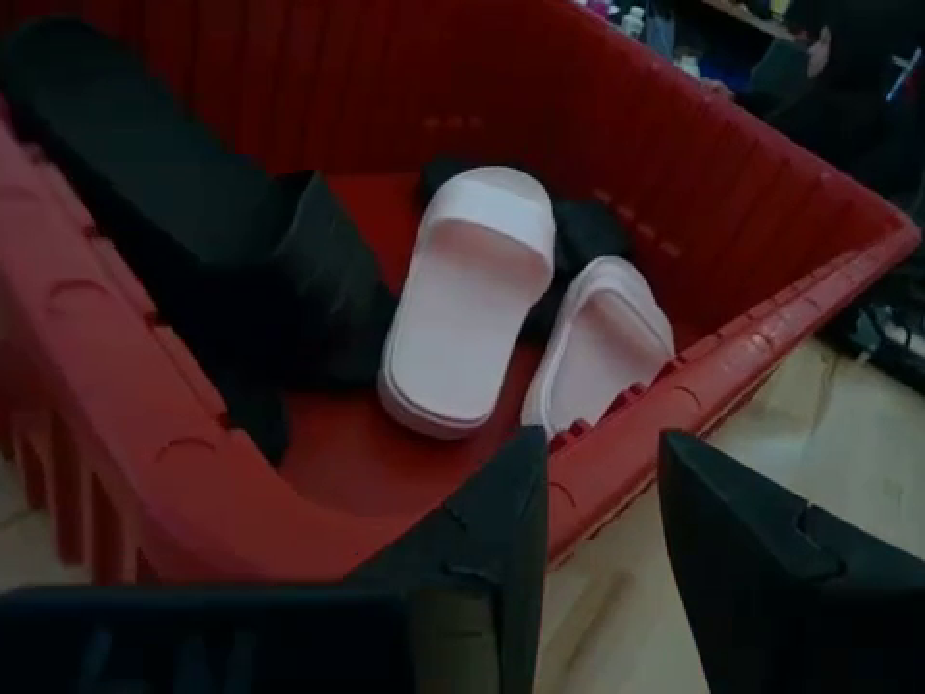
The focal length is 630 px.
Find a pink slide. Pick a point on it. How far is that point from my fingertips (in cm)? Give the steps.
Where the fingertips would meet: at (606, 461), depth ≈ 11.0 cm
Pink slide: at (480, 263), depth ≈ 44.0 cm
Forward = object depth - fingertip depth = 44.0 - 11.0 = 33.0 cm
Right of the fingertips ≈ -5.8 cm
Down from the fingertips ≈ -8.2 cm
Total distance = sqrt(forward^2 + right^2 + down^2) = sqrt(33.0^2 + (-5.8)^2 + (-8.2)^2) = 34.5 cm
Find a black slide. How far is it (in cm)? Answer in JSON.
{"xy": [245, 251], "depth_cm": 34.0}
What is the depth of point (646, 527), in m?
0.404
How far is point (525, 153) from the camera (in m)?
0.713
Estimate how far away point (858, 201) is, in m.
0.507
